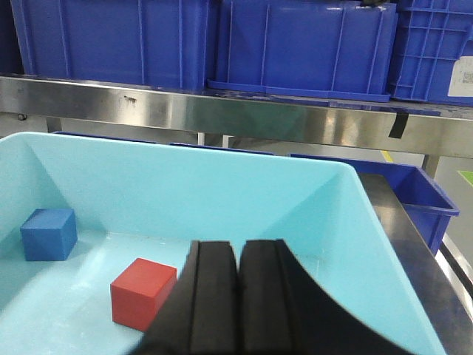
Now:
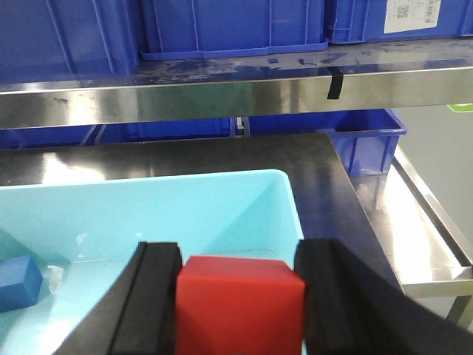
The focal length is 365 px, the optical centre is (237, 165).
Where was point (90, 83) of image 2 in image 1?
[160, 89]
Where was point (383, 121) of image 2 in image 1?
[432, 200]
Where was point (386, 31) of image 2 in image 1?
[450, 94]
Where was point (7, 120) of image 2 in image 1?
[77, 111]
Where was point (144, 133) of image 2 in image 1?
hidden
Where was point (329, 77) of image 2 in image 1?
[394, 114]
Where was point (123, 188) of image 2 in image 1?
[181, 155]
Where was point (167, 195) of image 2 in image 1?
[222, 172]
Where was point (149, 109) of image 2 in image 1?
[210, 120]
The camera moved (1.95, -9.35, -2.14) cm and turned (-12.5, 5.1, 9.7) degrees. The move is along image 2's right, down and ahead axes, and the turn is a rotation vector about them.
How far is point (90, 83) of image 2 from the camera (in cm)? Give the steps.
Match in image 1: (160, 89)
Lens distortion: small
Without the rotation = (160, 89) rotated by (12.5, -5.1, -9.7) degrees = (98, 17)
Disparity in y = 17 - 83 = -66 px
Pixels from centre = 17 - 165 = -148 px
Depth = (focal length · move down - pixels from centre · move ahead) / disparity = (365 · (-9.35) - (-148) · (-2.14)) / (-66) = (-3412.75 - 316.72) / (-66) = -3729.47 / (-66) = 56.5 cm
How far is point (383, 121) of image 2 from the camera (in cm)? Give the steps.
Match in image 1: (432, 200)
Lens distortion: small
Without the rotation = (432, 200) rotated by (12.5, -5.1, -9.7) degrees = (390, 91)
Disparity in y = 91 - 121 = -30 px
Pixels from centre = 91 - 165 = -74 px
Depth = (focal length · move down - pixels from centre · move ahead) / disparity = (365 · (-9.35) - (-74) · (-2.14)) / (-30) = (-3412.75 - 158.36) / (-30) = -3571.11 / (-30) = 119.0 cm
